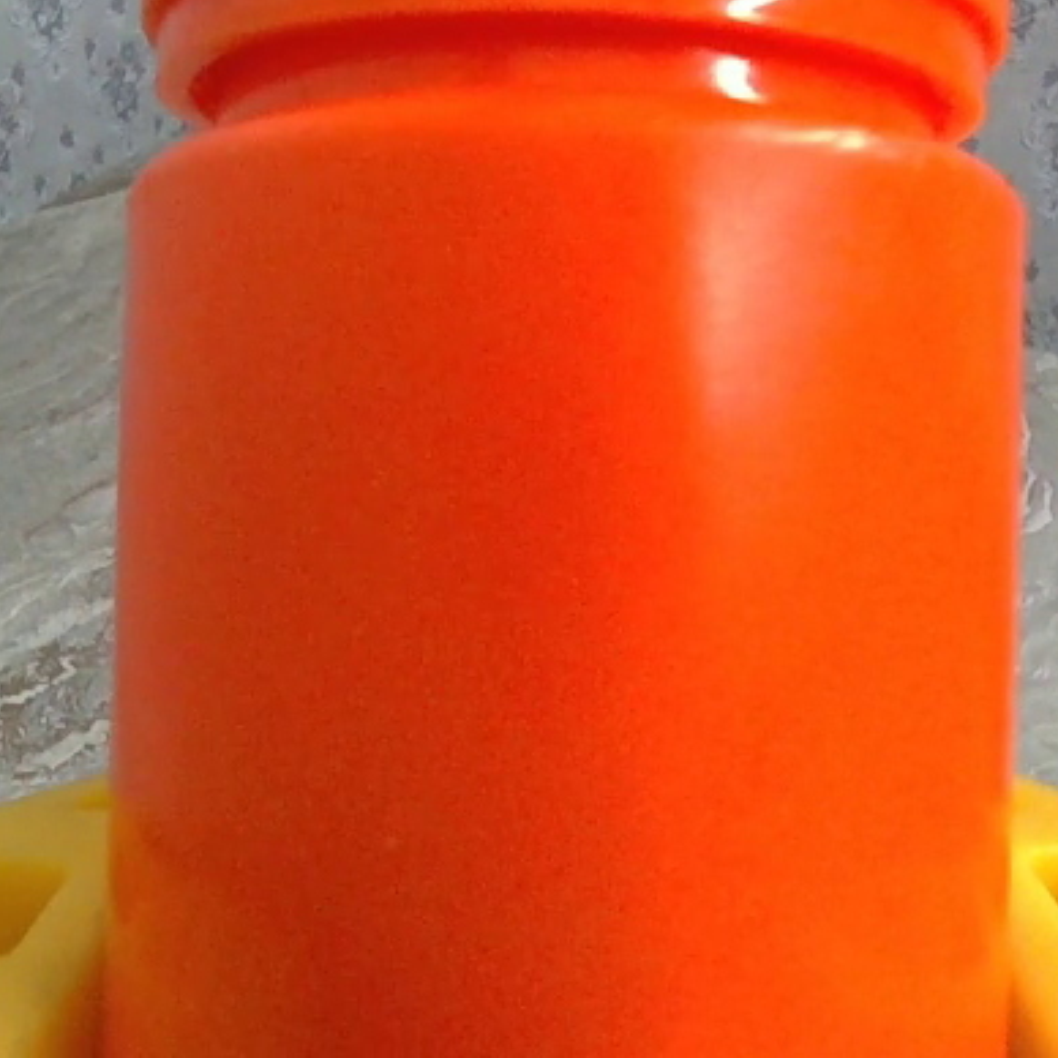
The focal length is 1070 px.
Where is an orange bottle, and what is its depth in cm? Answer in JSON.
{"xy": [573, 377], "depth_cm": 4.6}
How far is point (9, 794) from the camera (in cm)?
29.6
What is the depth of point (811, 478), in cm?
4.8
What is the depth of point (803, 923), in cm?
4.8
